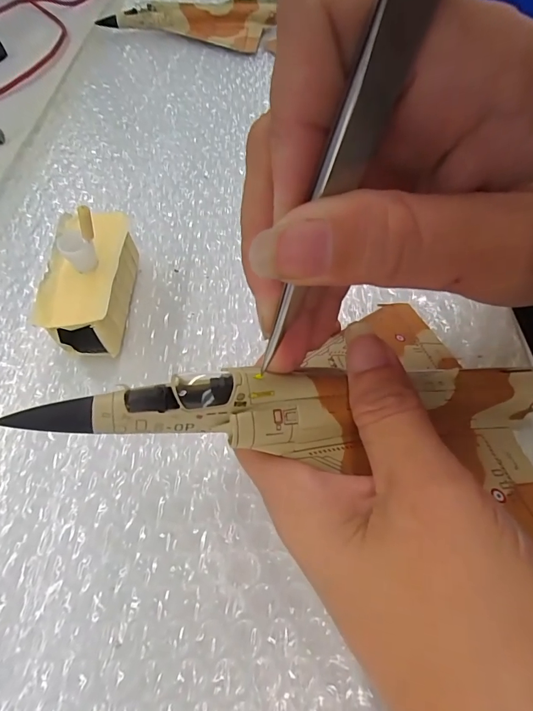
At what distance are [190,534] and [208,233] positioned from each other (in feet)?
0.528

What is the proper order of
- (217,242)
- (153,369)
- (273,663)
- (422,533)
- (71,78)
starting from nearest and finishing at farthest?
(422,533) → (273,663) → (153,369) → (217,242) → (71,78)

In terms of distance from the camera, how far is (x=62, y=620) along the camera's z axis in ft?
0.428

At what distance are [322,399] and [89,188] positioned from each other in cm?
22.7

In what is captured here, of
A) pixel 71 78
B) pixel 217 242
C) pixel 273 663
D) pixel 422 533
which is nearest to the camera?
pixel 422 533

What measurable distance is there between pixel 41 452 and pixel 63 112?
289mm

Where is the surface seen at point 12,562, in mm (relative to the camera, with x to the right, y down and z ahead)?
(-89, 73, 140)

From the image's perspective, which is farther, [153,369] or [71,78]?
[71,78]

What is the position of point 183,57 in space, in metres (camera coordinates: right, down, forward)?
(-0.075, -0.269, 0.359)

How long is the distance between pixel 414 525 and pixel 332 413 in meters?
0.041

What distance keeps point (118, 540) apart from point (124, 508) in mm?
11

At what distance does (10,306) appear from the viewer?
20.8 cm

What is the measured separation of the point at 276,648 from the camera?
125mm

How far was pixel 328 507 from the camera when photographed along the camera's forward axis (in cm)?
10.2

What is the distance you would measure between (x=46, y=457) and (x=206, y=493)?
68 mm

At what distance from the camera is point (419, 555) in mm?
84

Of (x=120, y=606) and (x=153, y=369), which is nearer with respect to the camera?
(x=120, y=606)

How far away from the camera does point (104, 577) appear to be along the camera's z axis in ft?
0.448

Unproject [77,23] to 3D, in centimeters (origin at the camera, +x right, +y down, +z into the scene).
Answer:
(-20.4, -35.9, 42.9)

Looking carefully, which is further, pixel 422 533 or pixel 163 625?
pixel 163 625

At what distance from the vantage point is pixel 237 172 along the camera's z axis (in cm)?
26.0

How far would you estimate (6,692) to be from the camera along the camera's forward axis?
4.77 inches

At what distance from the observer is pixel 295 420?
0.383 feet
